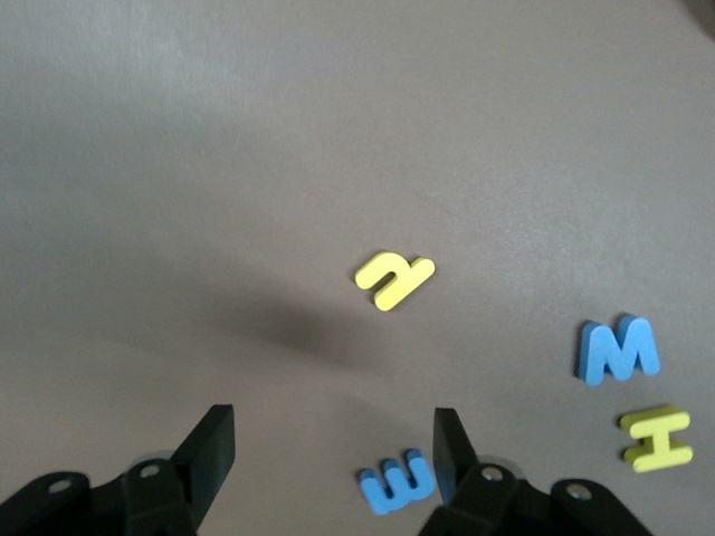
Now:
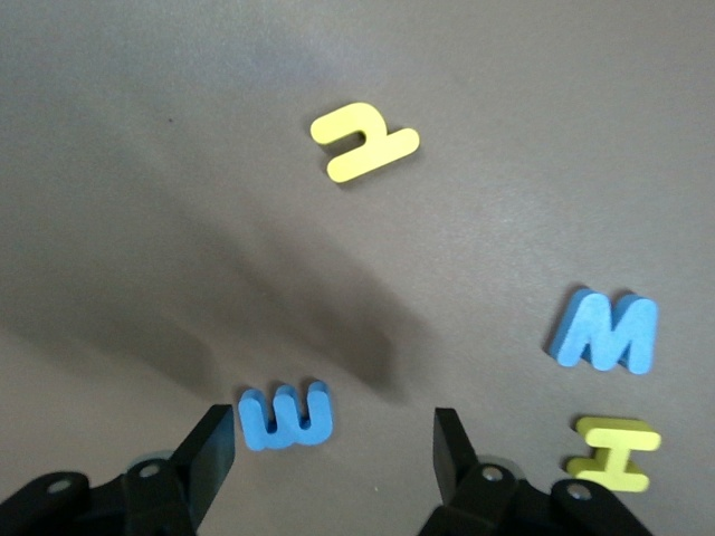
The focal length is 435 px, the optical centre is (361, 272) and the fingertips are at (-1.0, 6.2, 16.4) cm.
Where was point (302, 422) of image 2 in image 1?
[410, 483]
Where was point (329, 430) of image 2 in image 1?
[432, 484]
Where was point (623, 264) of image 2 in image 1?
[613, 296]
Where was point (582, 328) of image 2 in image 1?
[598, 354]
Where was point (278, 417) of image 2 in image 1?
[392, 484]
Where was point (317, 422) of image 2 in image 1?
[422, 480]
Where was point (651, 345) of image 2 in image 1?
[655, 350]
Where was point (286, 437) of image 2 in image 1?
[402, 498]
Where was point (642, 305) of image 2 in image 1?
[637, 324]
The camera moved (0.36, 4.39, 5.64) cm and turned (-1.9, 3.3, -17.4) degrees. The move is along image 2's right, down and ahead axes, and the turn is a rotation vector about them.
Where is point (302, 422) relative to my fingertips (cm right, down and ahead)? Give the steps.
Same point in image 1: (410, 483)
Lens distortion: small
Without the rotation = (410, 483) rotated by (1.9, -3.3, 17.4) degrees = (323, 467)
Shift in y = 467 - 422 = 45 px
Pixels from centre = 467 - 272 = 195 px
Depth = (focal length * move down - pixels from centre * move ahead) / shift = (435 * 4.39 - 195 * 5.64) / 45 = (1909.65 - 1099.8) / 45 = 809.85 / 45 = 18.0 cm
Right of the camera = (x - centre x) * depth / focal length = (302 - 361) * 18.0 / 435 = -2.4 cm
Down from the camera = (y - centre y) * depth / focal length = (422 - 272) * 18.0 / 435 = 6.2 cm
Offset = (right, down, depth) - fingertips = (-2.4, 6.2, 18.0) - (-1.0, 6.2, 16.4) = (-1.4, 0.0, 1.6) cm
If I closed now, would that point be between the fingertips? no
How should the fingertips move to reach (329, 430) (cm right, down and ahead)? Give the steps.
Same point in image 1: (432, 484)
Lens distortion: small
Without the rotation = (432, 484) rotated by (1.9, -3.3, 17.4) degrees = (343, 473)
Shift in y = 473 - 430 = 43 px
Pixels from centre = 473 - 272 = 201 px
Depth = (focal length * move down - pixels from centre * move ahead) / shift = (435 * 4.39 - 201 * 5.64) / 43 = (1909.65 - 1133.64) / 43 = 776.01 / 43 = 18.0 cm
Right of the camera = (x - centre x) * depth / focal length = (329 - 361) * 18.0 / 435 = -1.3 cm
Down from the camera = (y - centre y) * depth / focal length = (430 - 272) * 18.0 / 435 = 6.5 cm
Offset = (right, down, depth) - fingertips = (-1.3, 6.5, 18.0) - (-1.0, 6.2, 16.4) = (-0.3, 0.3, 1.6) cm
If I closed now, would that point be between the fingertips? no
